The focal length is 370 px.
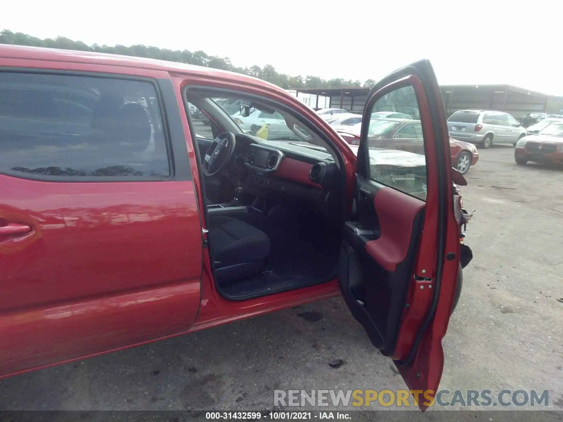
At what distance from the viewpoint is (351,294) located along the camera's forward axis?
7.66ft

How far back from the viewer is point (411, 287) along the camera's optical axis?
1.83 m

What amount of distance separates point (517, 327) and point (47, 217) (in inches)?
125

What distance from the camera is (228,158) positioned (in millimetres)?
3297

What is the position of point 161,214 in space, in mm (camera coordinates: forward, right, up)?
(1660, -536, -18)

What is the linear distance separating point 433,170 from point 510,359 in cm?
164

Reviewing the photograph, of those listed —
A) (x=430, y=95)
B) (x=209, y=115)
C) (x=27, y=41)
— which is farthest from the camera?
(x=27, y=41)

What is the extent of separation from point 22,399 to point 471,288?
3461 mm

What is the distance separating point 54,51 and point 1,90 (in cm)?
30

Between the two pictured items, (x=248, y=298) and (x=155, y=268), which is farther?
(x=248, y=298)

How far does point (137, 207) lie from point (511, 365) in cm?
251

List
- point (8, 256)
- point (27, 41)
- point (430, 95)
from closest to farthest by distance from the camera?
point (8, 256) → point (430, 95) → point (27, 41)

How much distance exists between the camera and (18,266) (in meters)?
1.41

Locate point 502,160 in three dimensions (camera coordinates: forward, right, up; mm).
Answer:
(12492, 7448, 1713)

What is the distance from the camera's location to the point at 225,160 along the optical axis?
3.30m

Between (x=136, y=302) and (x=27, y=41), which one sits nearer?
(x=136, y=302)

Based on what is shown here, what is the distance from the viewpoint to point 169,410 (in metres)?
2.01

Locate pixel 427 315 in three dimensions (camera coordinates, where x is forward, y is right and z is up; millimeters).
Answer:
(1848, 726, -520)

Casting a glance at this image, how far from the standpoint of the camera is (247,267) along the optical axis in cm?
252

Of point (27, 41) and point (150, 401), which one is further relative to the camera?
point (27, 41)

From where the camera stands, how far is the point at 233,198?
3.96 meters

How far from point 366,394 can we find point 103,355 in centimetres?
161

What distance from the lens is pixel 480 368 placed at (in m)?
2.40
